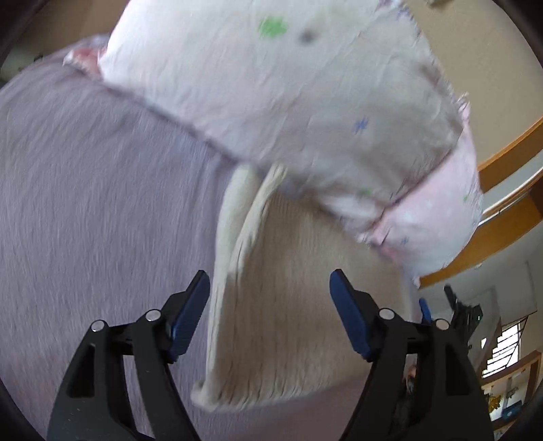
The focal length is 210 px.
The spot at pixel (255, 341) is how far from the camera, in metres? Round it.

0.16 metres

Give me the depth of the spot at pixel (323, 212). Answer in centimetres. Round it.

33 centimetres

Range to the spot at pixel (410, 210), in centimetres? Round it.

39 centimetres

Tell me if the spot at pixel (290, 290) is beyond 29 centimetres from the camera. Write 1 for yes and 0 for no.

0

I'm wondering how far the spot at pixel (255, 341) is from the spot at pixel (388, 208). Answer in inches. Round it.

16 inches

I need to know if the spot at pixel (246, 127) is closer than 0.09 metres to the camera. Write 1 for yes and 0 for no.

0

